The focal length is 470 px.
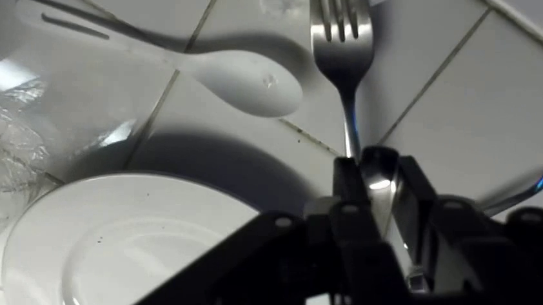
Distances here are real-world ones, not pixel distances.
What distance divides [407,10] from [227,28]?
0.09 metres

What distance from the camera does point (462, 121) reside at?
23.6cm

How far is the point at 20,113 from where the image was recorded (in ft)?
0.90

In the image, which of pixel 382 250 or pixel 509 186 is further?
pixel 509 186

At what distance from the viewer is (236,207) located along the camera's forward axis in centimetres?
25.7

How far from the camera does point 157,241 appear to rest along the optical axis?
0.29 metres

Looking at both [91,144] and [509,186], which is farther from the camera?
[91,144]

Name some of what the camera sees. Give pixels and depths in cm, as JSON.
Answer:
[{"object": "white spoon", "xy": [246, 79], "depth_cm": 23.6}, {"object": "shiny metal utensil", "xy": [382, 186], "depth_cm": 17.3}, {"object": "fork", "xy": [344, 37], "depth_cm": 20.2}]

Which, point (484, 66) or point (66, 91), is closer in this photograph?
point (484, 66)

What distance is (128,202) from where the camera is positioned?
26.8 cm

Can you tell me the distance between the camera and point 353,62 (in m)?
0.21

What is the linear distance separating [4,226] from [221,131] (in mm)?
134

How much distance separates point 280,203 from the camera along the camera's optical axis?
277 mm

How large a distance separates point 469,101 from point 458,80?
0.041ft

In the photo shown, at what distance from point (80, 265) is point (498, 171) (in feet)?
0.83

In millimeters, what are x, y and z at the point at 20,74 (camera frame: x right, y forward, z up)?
(-136, 262, 43)

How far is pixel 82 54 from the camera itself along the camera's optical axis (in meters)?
0.25

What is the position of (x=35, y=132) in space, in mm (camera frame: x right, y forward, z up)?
(-135, 278, 12)
